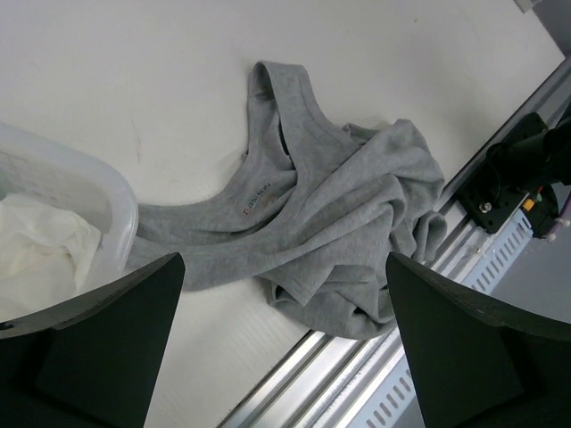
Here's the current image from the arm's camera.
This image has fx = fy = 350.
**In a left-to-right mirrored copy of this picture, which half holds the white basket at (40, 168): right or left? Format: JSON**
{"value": "right"}

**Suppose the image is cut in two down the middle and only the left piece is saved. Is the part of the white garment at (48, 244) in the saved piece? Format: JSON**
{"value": "yes"}

